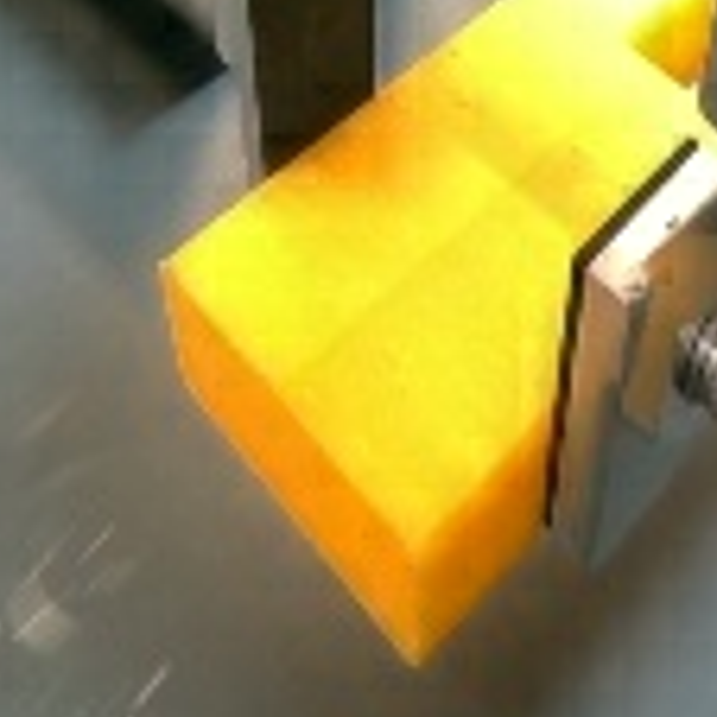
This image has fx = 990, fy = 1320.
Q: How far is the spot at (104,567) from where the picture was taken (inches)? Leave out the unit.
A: 7.7
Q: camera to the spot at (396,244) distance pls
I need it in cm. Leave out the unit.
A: 15.2
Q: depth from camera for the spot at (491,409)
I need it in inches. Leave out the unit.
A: 5.3
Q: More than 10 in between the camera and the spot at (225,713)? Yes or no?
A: no
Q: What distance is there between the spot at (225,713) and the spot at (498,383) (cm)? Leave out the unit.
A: 7.6
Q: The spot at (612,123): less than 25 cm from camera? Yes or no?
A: yes
